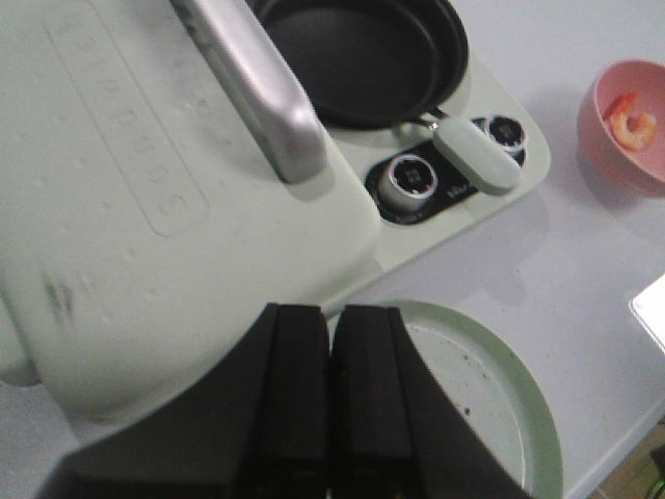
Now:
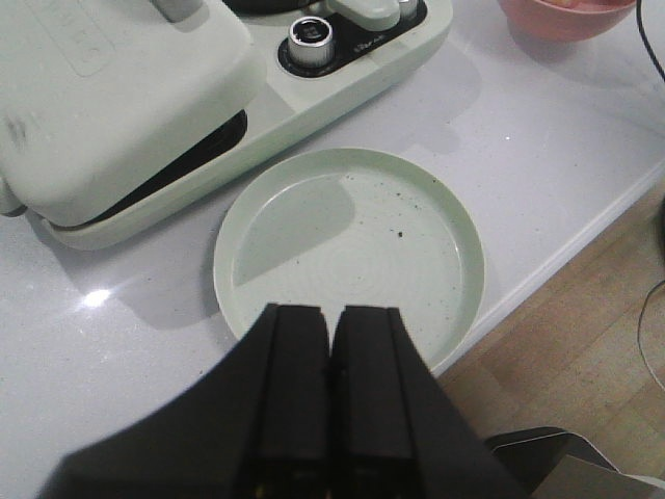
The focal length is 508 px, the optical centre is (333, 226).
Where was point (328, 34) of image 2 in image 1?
[432, 185]
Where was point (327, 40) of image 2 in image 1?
[431, 191]
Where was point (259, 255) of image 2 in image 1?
hidden
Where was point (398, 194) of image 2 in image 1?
[466, 358]
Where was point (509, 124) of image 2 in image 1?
[576, 280]
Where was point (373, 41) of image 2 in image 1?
[468, 185]
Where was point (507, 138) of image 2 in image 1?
[574, 298]
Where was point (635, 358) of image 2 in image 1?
hidden
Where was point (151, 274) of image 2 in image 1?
hidden
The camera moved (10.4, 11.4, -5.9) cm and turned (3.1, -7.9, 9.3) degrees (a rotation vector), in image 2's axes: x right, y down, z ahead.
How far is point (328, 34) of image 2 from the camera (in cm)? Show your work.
In image 1: (432, 185)
Lens distortion: small
Without the rotation = (432, 185) rotated by (-3.1, 7.9, -9.3) degrees = (500, 190)
Disparity in x = 500 - 328 = 172 px
Pixels from centre = 500 - 333 = 167 px
Depth = (focal length × move right - pixels from centre × move ahead) / disparity = (508 × 10.4 - 167 × (-5.9)) / 172 = (5283.2 - (-985.3)) / 172 = 6268.5 / 172 = 36.4 cm
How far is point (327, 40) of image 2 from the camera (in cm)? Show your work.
In image 1: (431, 191)
Lens distortion: small
Without the rotation = (431, 191) rotated by (-3.1, 7.9, -9.3) degrees = (500, 196)
Disparity in x = 500 - 327 = 173 px
Pixels from centre = 500 - 333 = 167 px
Depth = (focal length × move right - pixels from centre × move ahead) / disparity = (508 × 10.4 - 167 × (-5.9)) / 173 = (5283.2 - (-985.3)) / 173 = 6268.5 / 173 = 36.2 cm
